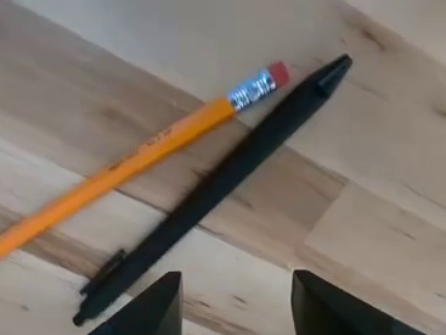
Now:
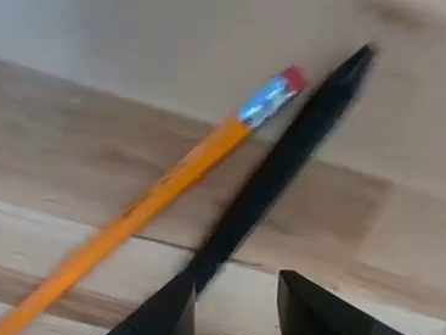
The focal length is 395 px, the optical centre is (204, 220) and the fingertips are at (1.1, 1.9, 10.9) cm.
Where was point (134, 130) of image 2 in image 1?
[132, 93]
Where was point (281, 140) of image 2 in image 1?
[259, 126]
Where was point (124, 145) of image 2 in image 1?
[121, 106]
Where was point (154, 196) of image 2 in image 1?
[140, 156]
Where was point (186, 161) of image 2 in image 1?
[173, 129]
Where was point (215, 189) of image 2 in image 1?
[194, 158]
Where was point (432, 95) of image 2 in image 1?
[391, 110]
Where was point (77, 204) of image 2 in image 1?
[69, 152]
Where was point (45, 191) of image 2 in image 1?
[42, 135]
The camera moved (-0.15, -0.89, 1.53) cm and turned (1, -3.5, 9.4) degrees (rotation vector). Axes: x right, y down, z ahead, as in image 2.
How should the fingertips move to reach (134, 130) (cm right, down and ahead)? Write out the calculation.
Same point in image 1: (132, 93)
Lens distortion: small
Without the rotation = (132, 93) rotated by (-1, 3.5, -9.4) degrees = (138, 113)
Shift in y = 113 - 130 = -17 px
Pixels from centre = 113 - 220 = -107 px
Depth = (focal length × move down - pixels from centre × move ahead) / shift = (395 × (-0.89) - (-107) × 1.53) / (-17) = (-351.55 - (-163.71)) / (-17) = -187.84 / (-17) = 11.0 cm
Right of the camera = (x - centre x) × depth / focal length = (134 - 204) × 11.0 / 395 = -1.9 cm
Down from the camera = (y - centre y) × depth / focal length = (130 - 220) × 11.0 / 395 = -2.5 cm
Offset = (right, down, depth) - fingertips = (-1.9, -2.5, 11.0) - (1.1, 1.9, 10.9) = (-3.0, -4.4, 0.1) cm
Between the fingers? no
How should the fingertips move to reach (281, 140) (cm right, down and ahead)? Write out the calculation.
Same point in image 1: (259, 126)
Lens distortion: small
Without the rotation = (259, 126) rotated by (-1, 3.5, -9.4) degrees = (268, 123)
Shift in y = 123 - 140 = -17 px
Pixels from centre = 123 - 220 = -97 px
Depth = (focal length × move down - pixels from centre × move ahead) / shift = (395 × (-0.89) - (-97) × 1.53) / (-17) = (-351.55 - (-148.41)) / (-17) = -203.14 / (-17) = 11.9 cm
Right of the camera = (x - centre x) × depth / focal length = (281 - 204) × 11.9 / 395 = 2.3 cm
Down from the camera = (y - centre y) × depth / focal length = (140 - 220) × 11.9 / 395 = -2.4 cm
Offset = (right, down, depth) - fingertips = (2.3, -2.4, 11.9) - (1.1, 1.9, 10.9) = (1.2, -4.3, 1.0) cm
Between the fingers? no
